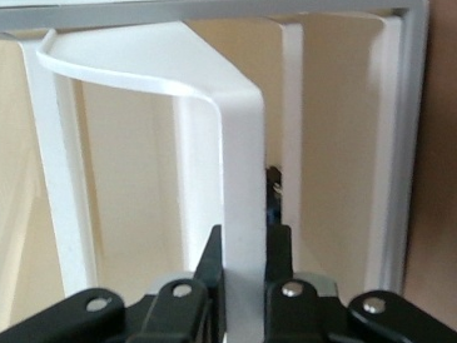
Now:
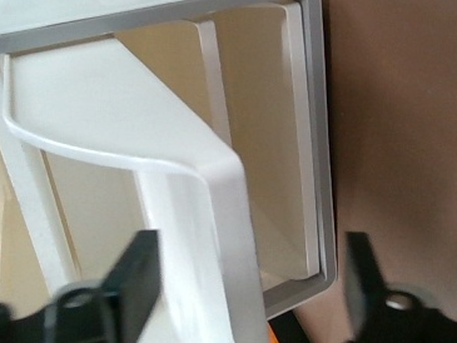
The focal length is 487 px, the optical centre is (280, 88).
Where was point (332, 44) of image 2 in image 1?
[432, 69]
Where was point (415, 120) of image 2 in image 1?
out of view
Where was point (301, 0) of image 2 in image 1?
[403, 14]
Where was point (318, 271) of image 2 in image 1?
hidden
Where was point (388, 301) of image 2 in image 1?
on the gripper
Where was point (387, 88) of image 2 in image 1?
out of view
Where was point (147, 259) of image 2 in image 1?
on the gripper
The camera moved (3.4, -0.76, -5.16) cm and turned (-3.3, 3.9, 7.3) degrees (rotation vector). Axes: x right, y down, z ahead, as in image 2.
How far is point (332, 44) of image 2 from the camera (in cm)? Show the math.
Match in image 1: (432, 69)
Lens distortion: small
With the camera's turn undone = (432, 69) rotated by (3.3, -3.9, -7.3) degrees = (392, 25)
Disparity in x = 392 − 332 = 60 px
Pixels from centre = 392 − 280 = 112 px
Depth = (focal length × move right − pixels from centre × move ahead) / disparity = (487 × 3.4 − 112 × (-5.16)) / 60 = (1655.8 − (-577.92)) / 60 = 2233.72 / 60 = 37.2 cm
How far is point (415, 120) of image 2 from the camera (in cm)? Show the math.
Match in image 1: out of view, so can't triangulate
Depth by eye ≈ 30.2 cm
